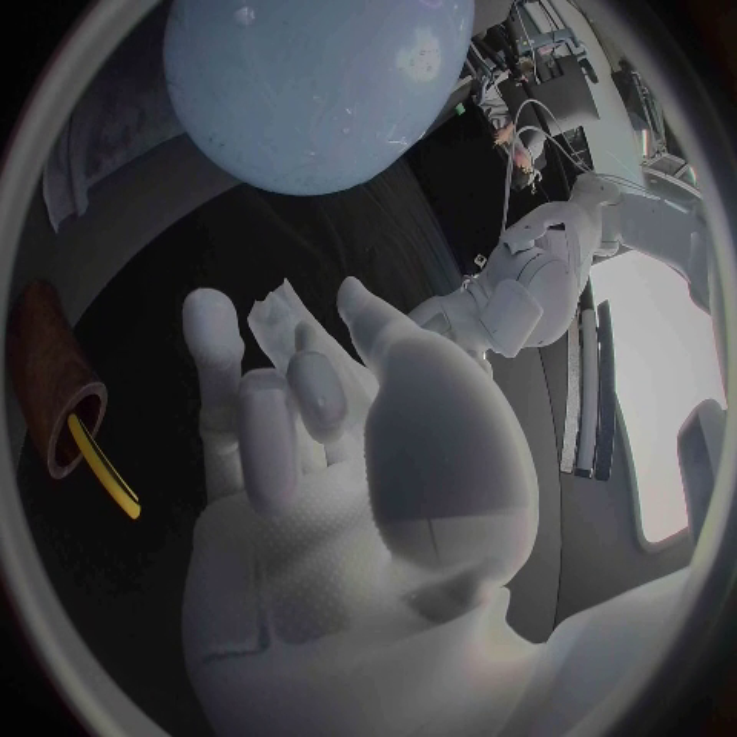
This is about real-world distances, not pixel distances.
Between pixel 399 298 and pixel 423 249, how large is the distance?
73.9cm

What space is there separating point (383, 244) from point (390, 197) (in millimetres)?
519

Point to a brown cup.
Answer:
(43,370)

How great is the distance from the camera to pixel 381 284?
3.440ft

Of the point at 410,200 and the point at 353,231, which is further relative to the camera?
the point at 410,200

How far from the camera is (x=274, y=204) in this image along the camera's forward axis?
0.641m

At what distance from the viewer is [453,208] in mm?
2138

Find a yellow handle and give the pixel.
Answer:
[109, 478]

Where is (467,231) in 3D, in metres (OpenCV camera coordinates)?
(1.371, -1.438, 2.275)

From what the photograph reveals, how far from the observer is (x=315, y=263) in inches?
29.60

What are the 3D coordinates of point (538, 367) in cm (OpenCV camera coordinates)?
(146.7, -0.5, 136.2)

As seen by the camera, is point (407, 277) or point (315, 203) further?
point (407, 277)

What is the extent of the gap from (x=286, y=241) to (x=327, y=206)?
33.4 centimetres

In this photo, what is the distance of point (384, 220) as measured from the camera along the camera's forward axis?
1.211 metres

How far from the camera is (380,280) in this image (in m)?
1.045

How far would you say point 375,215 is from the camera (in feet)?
3.747

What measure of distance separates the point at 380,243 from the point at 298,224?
1.803 feet

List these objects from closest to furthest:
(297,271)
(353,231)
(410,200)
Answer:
(297,271) → (353,231) → (410,200)

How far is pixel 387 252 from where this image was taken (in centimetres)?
115.9
